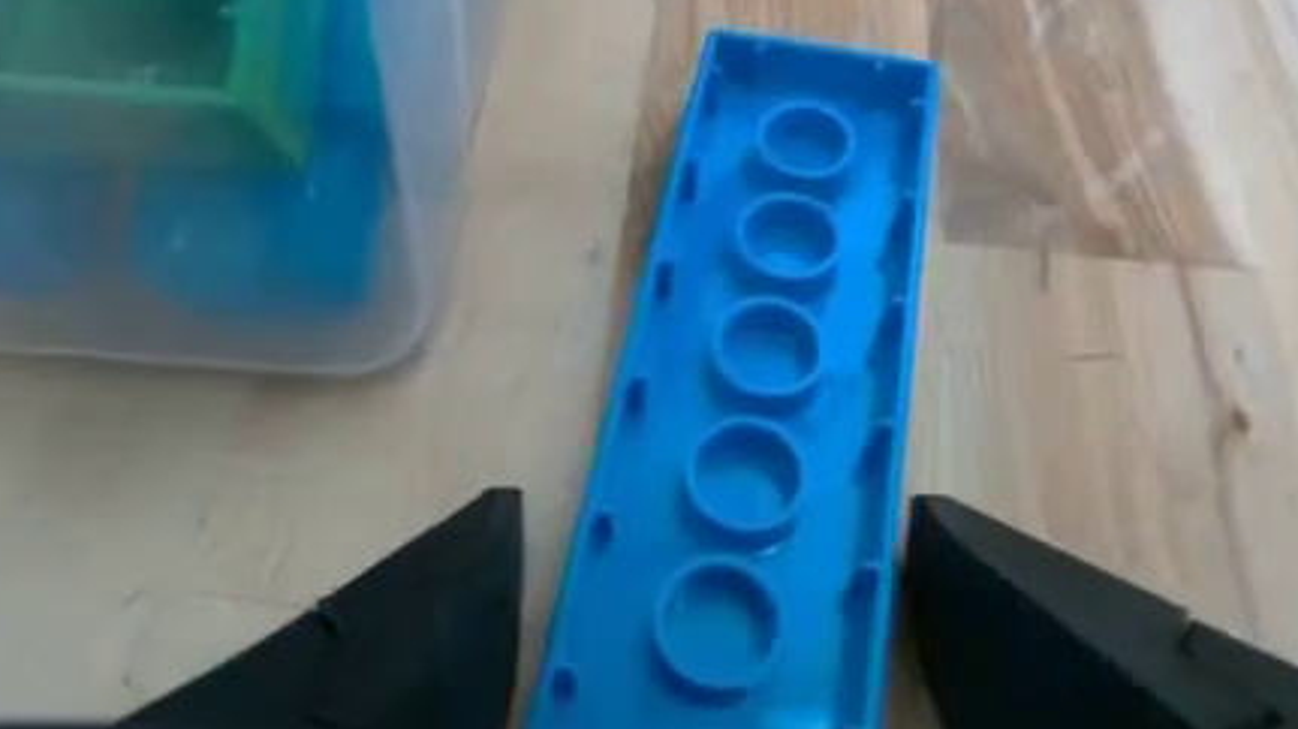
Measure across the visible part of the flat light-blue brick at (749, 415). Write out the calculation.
Physical size: about 3.0 cm
Endpoints: (612, 383), (905, 453)
Apparent size = sqrt((905 - 612)^2 + (453 - 383)^2) = 301 px
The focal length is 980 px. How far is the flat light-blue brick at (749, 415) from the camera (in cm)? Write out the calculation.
Depth = focal length * physical size / apparent size = 980 * 3.0 / 301 = 9.8 cm
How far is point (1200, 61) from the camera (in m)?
0.141
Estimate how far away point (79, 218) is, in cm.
11.0
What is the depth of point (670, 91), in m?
0.137
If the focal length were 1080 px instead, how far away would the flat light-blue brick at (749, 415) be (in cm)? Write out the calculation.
Depth = focal length * physical size / apparent size = 1080 * 3.0 / 301 = 10.8 cm
